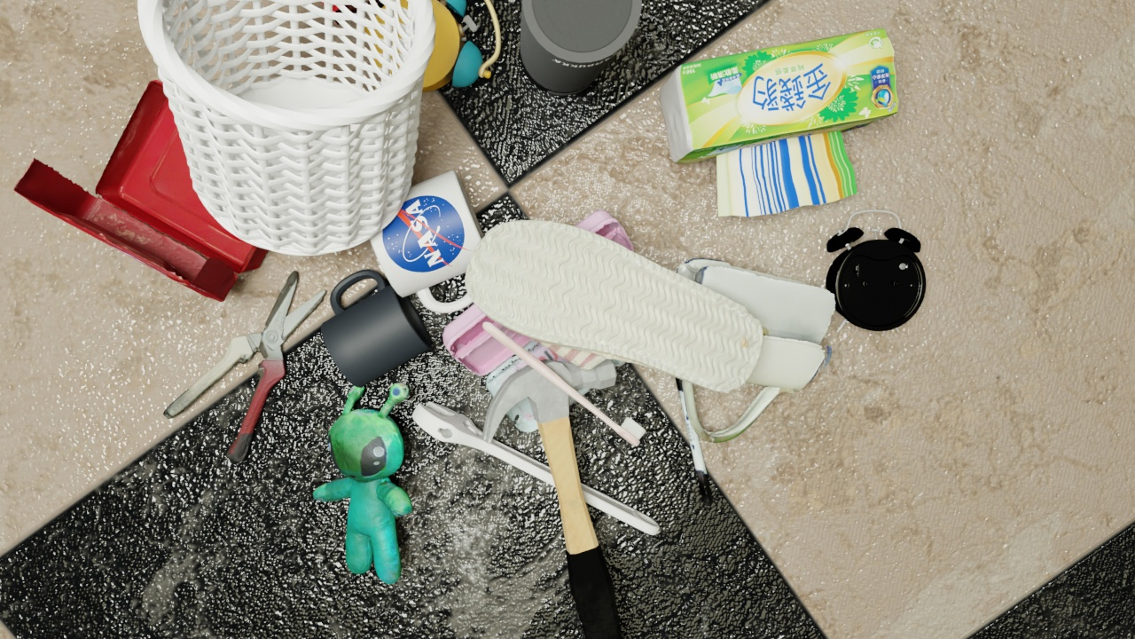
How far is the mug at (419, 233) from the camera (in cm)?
75.5
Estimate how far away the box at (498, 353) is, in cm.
79.4
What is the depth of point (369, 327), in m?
0.741
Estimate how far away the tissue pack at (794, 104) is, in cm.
75.3
